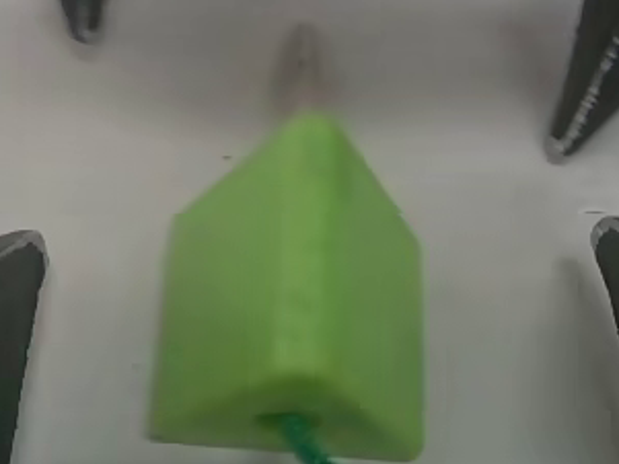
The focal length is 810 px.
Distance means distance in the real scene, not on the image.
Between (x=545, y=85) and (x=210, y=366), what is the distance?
72 millimetres

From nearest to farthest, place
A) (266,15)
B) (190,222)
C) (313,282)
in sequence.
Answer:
(313,282) → (190,222) → (266,15)

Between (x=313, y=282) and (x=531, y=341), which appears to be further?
(x=531, y=341)

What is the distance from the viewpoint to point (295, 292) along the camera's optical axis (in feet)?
0.26

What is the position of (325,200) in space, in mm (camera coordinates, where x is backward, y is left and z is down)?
(-83, -1, -3)

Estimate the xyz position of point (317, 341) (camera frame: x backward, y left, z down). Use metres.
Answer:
(-0.077, -0.001, 0.010)

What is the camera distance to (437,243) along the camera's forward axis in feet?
0.36

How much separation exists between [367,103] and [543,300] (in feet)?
0.12

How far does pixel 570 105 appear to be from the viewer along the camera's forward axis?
11.5cm

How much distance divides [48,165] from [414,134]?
0.05 metres

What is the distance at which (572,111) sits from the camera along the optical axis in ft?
0.38

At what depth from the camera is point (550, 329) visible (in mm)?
106

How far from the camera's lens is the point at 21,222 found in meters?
0.11

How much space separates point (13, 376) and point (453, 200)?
62 mm

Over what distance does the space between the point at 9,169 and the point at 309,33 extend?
0.05 meters

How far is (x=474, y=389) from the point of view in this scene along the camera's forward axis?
101 mm

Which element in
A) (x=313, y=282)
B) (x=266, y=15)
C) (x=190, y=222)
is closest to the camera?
(x=313, y=282)

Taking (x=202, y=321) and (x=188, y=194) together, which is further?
(x=188, y=194)

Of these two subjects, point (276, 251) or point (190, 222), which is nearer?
point (276, 251)

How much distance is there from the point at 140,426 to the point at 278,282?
0.03 m

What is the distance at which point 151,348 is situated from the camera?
10.0cm

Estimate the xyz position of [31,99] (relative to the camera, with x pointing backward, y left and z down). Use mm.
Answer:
(-116, 41, -20)

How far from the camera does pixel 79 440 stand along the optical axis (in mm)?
94
